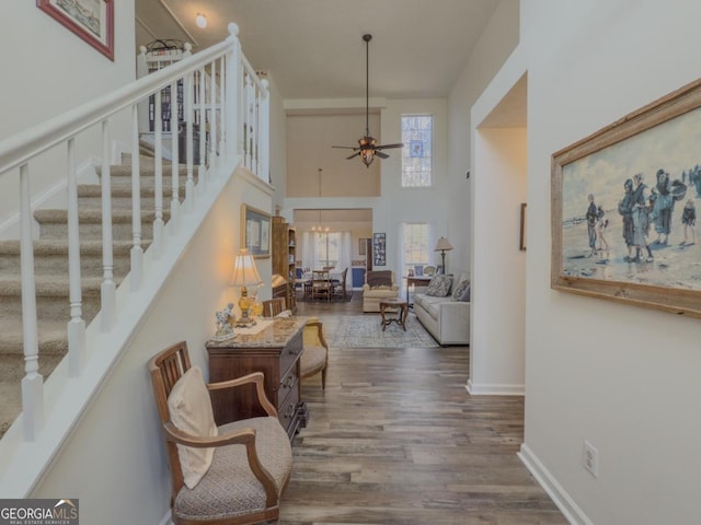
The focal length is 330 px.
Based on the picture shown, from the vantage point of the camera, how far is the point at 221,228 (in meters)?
2.16

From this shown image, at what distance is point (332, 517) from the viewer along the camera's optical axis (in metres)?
1.69

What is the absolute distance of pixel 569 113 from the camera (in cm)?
172

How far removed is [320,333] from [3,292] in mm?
2286

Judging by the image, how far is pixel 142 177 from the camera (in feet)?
7.79

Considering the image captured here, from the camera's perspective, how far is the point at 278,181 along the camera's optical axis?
7637 mm

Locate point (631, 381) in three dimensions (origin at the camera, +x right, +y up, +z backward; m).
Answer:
(1.12, -0.48, -1.32)

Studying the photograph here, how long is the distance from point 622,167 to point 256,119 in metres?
2.79

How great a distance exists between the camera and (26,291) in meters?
0.93

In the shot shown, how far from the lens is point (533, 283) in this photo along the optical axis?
2098 millimetres

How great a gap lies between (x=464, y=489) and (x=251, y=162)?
279 centimetres

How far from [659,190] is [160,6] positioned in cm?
667

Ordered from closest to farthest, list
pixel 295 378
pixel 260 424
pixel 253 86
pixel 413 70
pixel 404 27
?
pixel 260 424
pixel 295 378
pixel 253 86
pixel 404 27
pixel 413 70

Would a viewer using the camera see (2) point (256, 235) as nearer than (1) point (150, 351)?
No

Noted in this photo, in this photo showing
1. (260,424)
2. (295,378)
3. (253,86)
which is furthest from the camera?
(253,86)

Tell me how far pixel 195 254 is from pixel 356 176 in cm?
814

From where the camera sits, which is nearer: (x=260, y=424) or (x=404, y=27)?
(x=260, y=424)

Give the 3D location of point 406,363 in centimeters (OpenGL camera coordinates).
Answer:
(68, -122, -396)

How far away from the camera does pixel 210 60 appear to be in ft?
6.47

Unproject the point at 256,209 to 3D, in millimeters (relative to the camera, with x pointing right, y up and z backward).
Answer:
(-792, 449, -2789)

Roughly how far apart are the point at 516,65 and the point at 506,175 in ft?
3.38

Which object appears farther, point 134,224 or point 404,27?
point 404,27

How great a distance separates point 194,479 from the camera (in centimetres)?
135
